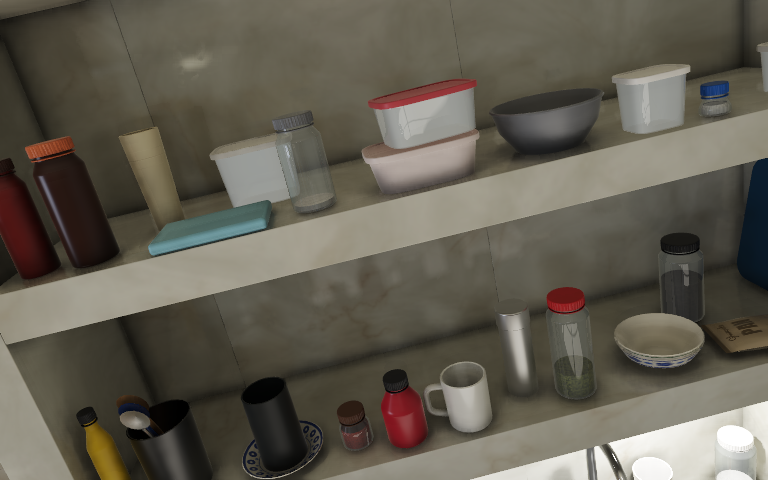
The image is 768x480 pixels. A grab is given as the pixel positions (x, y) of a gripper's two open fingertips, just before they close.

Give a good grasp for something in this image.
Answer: [[490, 324], [535, 318]]

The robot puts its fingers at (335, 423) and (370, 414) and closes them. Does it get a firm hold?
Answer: Yes

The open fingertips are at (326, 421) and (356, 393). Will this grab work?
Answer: No

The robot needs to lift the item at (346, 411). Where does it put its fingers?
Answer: [[335, 428], [371, 417]]

